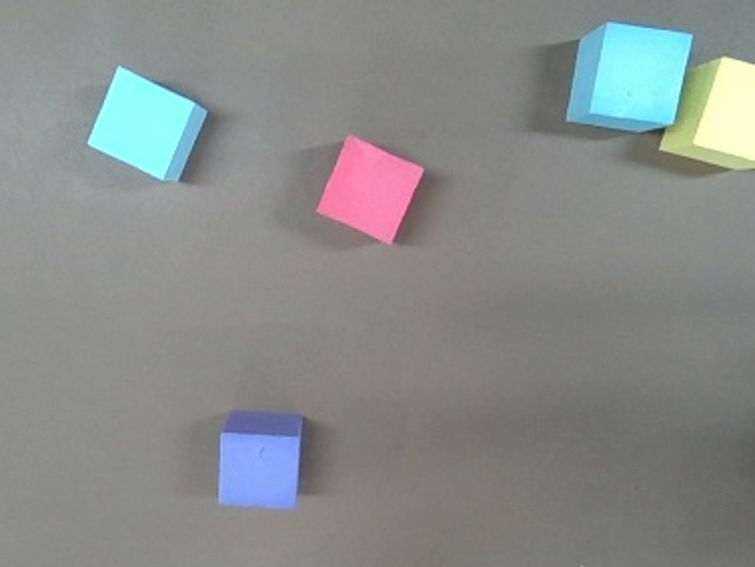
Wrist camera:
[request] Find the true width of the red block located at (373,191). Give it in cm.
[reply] 6.0
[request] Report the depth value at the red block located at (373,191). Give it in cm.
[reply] 55.2
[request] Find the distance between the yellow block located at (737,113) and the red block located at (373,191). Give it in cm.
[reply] 25.6
